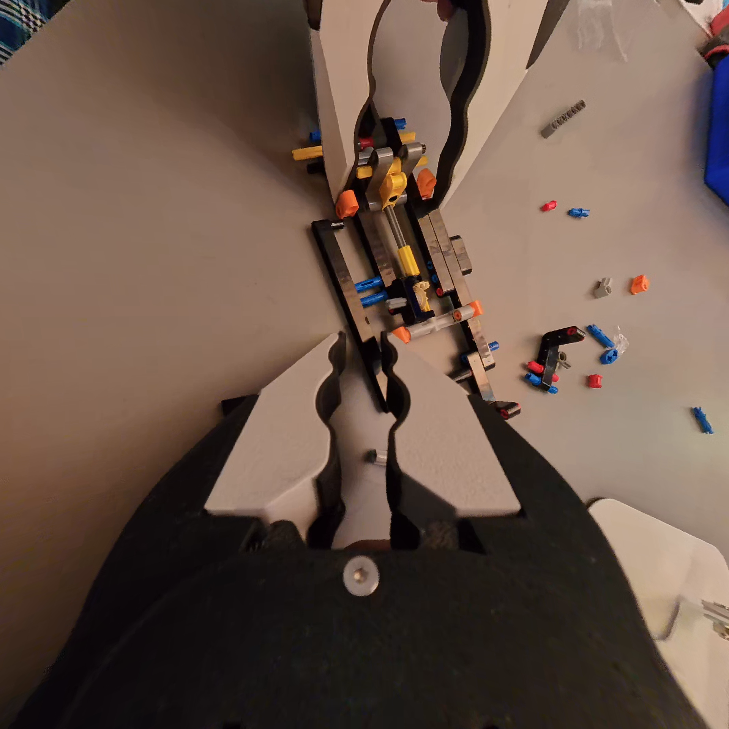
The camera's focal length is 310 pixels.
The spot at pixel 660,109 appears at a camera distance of 306mm.
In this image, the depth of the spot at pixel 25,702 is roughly 100mm.
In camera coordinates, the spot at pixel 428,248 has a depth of 170mm.
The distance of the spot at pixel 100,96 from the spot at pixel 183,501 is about 177mm.
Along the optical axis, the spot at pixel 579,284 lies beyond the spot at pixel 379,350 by 70mm.
